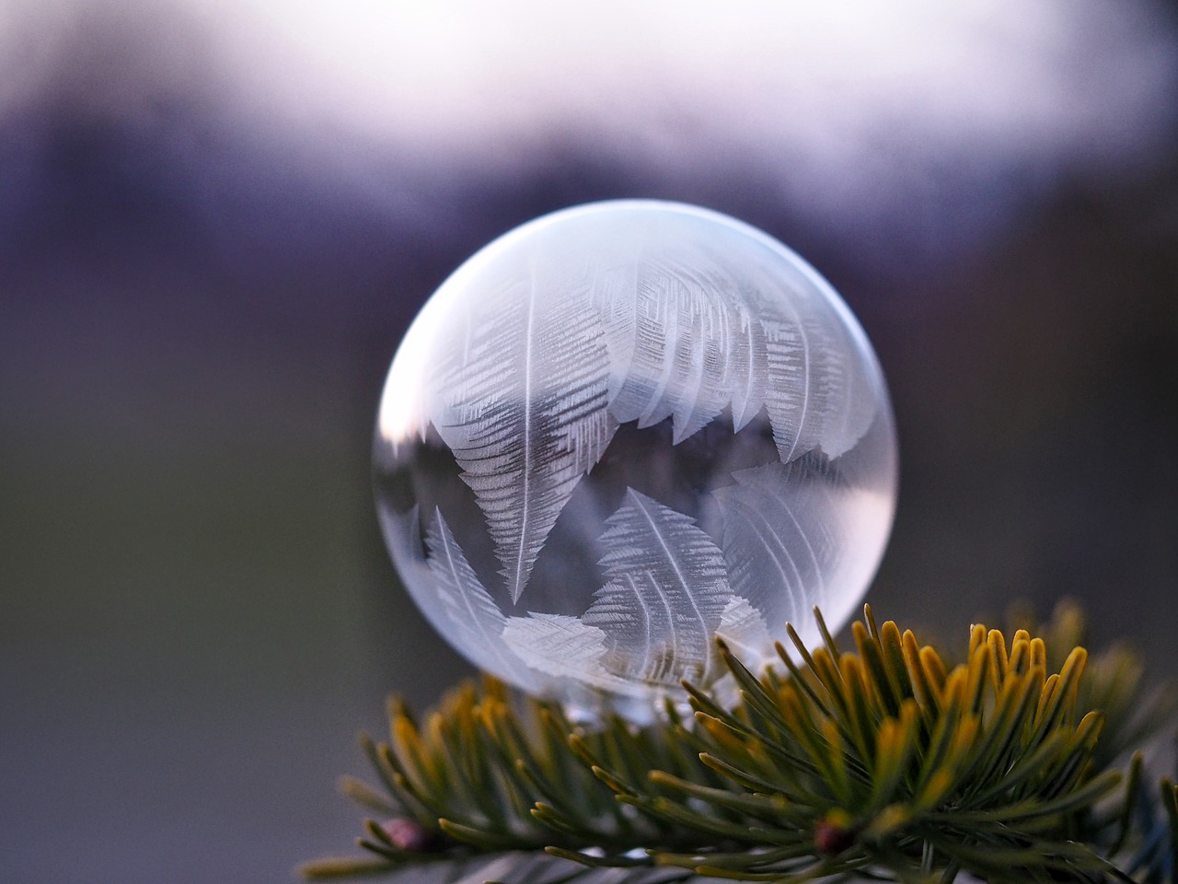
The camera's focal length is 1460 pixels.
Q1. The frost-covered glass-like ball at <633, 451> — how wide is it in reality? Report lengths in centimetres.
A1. 4.5 centimetres.

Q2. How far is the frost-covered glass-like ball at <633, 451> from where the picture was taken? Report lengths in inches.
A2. 4.9 inches.

